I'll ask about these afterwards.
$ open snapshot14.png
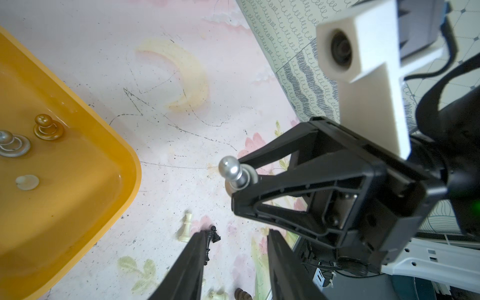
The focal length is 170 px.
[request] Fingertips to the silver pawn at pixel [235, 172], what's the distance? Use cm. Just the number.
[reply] 3.6
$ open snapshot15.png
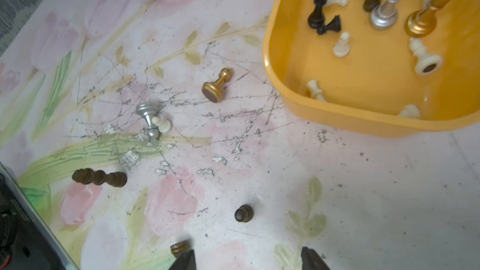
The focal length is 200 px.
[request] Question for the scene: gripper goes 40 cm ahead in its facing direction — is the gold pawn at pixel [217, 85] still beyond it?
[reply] no
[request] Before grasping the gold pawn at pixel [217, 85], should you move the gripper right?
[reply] no
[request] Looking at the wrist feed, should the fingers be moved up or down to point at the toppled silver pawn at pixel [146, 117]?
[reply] up
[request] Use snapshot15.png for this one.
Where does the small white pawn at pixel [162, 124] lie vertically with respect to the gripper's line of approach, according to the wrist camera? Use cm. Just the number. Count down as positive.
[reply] -0.3
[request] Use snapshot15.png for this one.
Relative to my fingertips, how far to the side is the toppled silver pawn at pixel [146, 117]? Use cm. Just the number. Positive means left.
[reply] +11.8
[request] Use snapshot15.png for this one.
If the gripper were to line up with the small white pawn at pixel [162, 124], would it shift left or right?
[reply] left
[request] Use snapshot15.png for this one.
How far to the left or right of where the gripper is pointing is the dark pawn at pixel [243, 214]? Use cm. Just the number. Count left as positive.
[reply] +0.2
